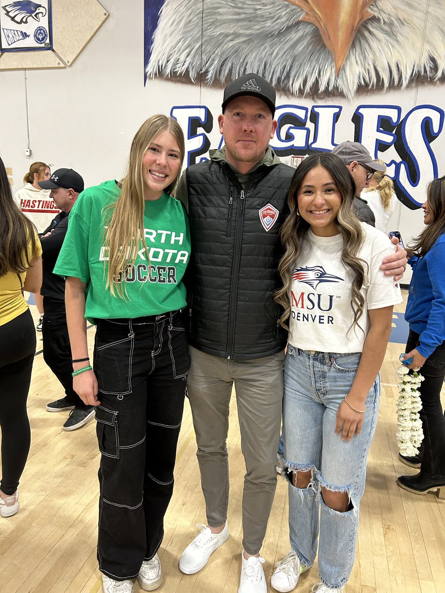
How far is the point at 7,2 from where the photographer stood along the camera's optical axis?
7875mm

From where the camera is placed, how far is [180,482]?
2465 millimetres

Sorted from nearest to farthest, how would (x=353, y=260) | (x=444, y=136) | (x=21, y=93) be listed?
(x=353, y=260), (x=444, y=136), (x=21, y=93)

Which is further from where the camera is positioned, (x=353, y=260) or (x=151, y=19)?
(x=151, y=19)

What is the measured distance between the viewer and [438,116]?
6.73 meters

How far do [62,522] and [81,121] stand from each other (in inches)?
295

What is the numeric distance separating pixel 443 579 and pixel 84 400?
67.3 inches

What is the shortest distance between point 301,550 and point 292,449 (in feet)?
1.63

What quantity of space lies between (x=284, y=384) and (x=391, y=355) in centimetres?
329

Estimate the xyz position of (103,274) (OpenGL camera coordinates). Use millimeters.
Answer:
(-417, 77, -1492)

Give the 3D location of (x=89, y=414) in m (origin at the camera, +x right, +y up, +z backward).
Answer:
(-0.95, -0.84, -3.04)

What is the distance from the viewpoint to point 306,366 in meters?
1.55

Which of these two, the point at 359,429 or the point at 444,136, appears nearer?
the point at 359,429

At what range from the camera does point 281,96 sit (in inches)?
283

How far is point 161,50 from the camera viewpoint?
7.34m

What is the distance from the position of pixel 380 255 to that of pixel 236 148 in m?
0.65

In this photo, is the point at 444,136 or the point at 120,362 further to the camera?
the point at 444,136

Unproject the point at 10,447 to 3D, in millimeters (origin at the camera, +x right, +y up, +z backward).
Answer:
(-1003, -715, -2025)

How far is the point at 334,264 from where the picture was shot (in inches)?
58.6

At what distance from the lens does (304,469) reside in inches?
63.9

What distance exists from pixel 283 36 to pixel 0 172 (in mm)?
6735

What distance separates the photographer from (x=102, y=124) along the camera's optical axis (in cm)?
785

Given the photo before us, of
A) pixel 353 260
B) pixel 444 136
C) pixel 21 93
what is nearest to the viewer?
pixel 353 260
